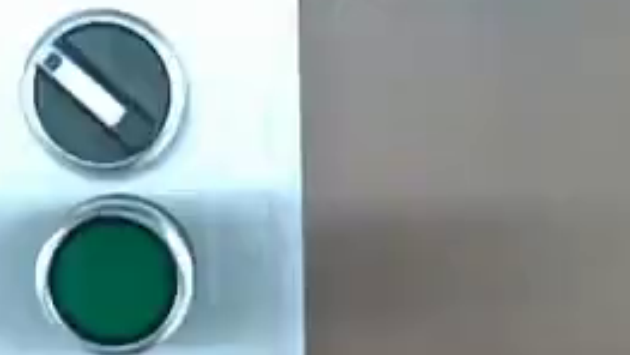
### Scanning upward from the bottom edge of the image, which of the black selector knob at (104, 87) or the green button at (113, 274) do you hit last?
the black selector knob

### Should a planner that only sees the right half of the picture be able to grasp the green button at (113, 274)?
no

